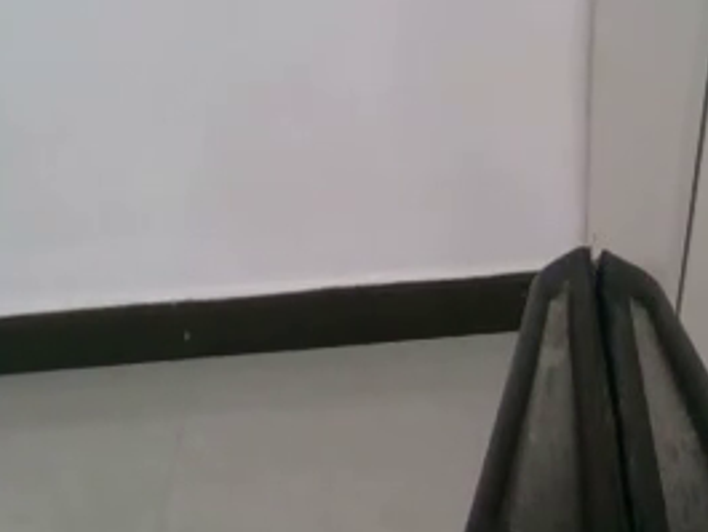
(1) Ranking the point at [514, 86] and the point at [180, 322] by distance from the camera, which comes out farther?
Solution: point at [180, 322]
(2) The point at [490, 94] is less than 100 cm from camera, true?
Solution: Yes.
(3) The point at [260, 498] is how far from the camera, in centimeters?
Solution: 63
